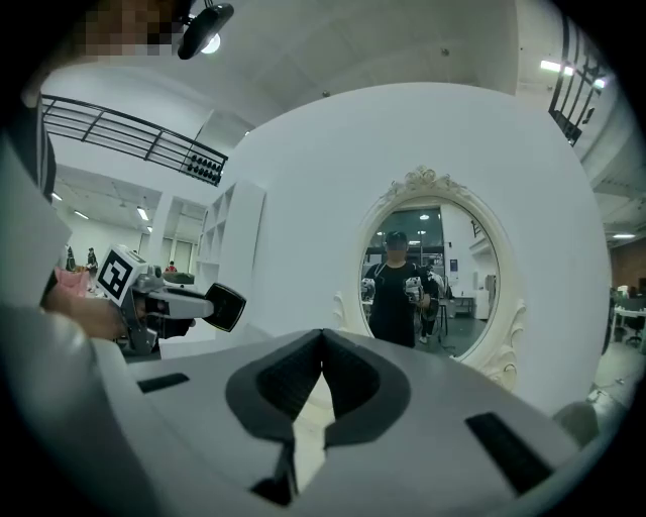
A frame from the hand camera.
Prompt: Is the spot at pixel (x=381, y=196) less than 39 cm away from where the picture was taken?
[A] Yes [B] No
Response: [B] No

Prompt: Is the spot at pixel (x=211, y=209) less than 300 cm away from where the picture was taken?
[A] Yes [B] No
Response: [A] Yes

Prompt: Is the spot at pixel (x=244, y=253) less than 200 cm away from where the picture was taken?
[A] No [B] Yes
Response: [B] Yes

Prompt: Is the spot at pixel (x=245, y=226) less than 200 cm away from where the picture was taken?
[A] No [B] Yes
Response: [B] Yes

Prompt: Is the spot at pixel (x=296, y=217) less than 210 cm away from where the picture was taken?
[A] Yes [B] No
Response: [A] Yes

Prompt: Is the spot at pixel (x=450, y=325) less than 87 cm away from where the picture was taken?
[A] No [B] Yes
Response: [B] Yes

